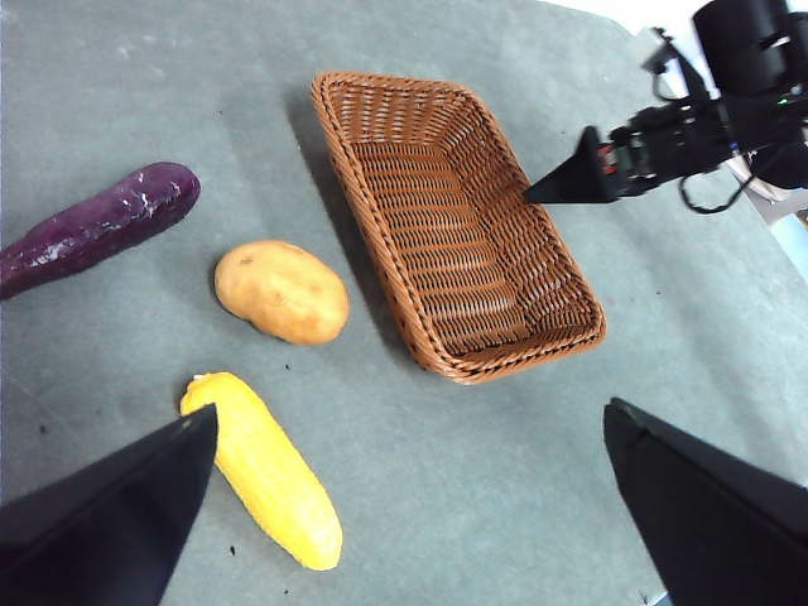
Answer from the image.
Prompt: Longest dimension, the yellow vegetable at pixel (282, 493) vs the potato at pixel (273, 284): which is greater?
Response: the yellow vegetable

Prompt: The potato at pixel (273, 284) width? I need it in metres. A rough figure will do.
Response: 0.06 m

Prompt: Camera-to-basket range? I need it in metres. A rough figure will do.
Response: 0.53 m

